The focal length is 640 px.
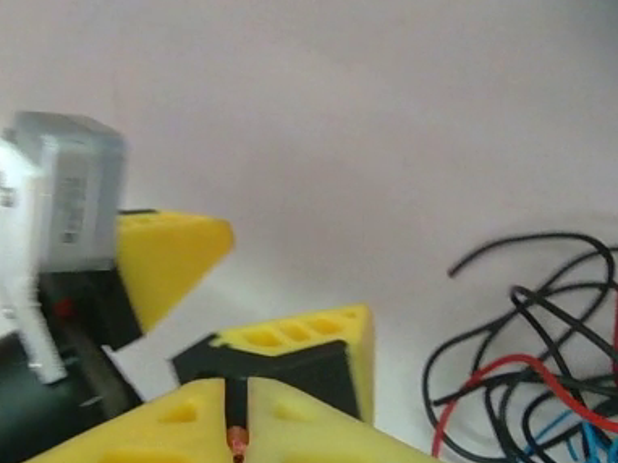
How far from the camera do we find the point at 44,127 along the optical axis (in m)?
0.17

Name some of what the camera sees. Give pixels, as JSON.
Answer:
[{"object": "cables", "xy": [589, 416]}]

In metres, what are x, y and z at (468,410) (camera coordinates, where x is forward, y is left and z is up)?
(0.308, -0.072, -0.082)

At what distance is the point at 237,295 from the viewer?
36.6 centimetres

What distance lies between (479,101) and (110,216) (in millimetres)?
223

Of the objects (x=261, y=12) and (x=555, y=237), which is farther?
(x=261, y=12)

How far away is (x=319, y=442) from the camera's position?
75 mm

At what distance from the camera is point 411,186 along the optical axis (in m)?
0.34

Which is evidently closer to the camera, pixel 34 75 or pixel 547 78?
pixel 547 78

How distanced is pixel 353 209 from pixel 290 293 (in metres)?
0.06

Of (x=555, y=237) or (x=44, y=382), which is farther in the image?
(x=555, y=237)

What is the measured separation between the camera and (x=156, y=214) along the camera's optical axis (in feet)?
0.94

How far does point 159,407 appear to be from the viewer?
0.267 ft

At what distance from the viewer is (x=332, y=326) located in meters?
0.20

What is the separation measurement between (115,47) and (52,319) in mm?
299

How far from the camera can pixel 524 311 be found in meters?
0.31

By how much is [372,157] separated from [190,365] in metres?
0.20

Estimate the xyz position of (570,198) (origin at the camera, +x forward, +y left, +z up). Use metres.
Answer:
(0.310, -0.120, 0.016)
